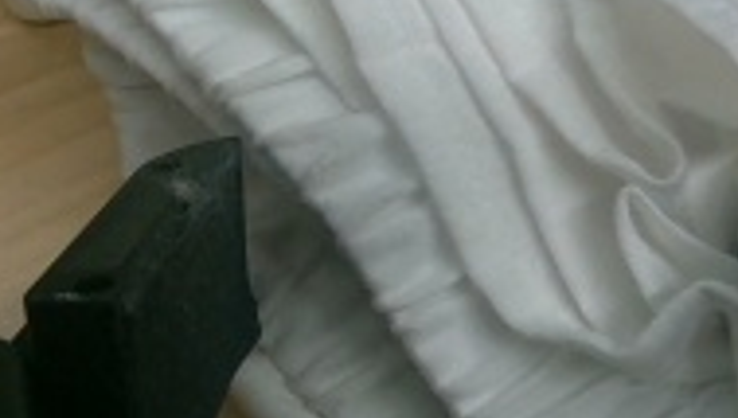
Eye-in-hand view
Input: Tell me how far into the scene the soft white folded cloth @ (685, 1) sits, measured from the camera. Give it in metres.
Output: It's roughly 0.097 m from the lens.
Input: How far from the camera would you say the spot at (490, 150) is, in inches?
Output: Estimated at 3.7 in.
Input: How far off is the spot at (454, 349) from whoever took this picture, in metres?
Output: Approximately 0.087 m.
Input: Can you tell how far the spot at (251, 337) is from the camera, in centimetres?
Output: Depth: 9.7 cm.
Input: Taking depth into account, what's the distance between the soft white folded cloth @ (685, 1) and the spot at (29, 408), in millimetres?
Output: My estimate is 81 mm.
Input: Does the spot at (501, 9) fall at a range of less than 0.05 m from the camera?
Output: no
